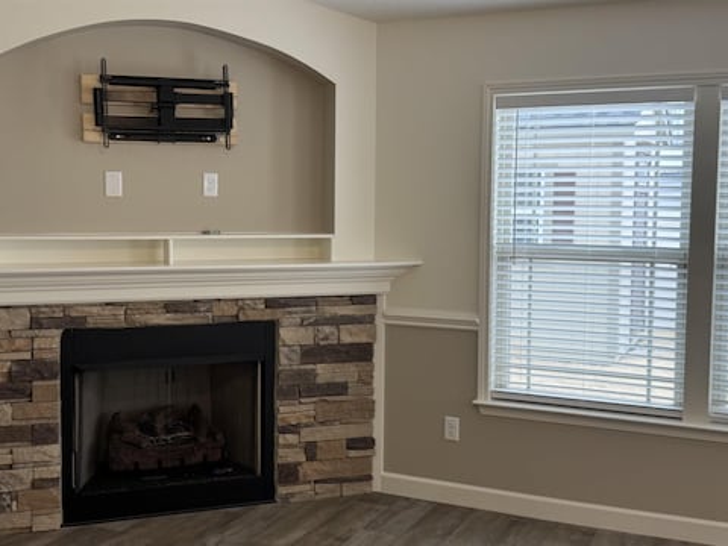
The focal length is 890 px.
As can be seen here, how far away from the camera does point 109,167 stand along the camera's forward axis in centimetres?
403

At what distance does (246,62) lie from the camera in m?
4.26

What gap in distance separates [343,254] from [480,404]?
3.19 ft

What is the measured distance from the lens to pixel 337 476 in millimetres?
4396

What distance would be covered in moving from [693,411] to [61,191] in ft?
9.58

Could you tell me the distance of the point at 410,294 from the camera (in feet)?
14.4

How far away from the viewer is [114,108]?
399cm

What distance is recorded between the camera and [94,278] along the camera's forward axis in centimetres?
376

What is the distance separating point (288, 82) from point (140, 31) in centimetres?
75

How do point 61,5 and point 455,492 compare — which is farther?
point 455,492

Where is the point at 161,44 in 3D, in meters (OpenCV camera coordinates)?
(-0.93, -1.05, 4.07)

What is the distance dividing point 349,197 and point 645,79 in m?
1.45

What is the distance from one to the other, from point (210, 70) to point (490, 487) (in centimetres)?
238

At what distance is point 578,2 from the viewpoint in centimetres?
390

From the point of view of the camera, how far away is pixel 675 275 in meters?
3.87

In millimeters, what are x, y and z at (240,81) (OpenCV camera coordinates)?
(-590, -915, 4243)

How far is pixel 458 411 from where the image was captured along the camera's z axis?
432 cm

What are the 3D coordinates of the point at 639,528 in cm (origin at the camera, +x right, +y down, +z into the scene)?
(122, 113, 398)

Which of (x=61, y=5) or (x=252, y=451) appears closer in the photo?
(x=61, y=5)

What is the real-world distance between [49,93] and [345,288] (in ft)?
5.28

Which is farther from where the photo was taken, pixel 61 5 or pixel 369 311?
pixel 369 311
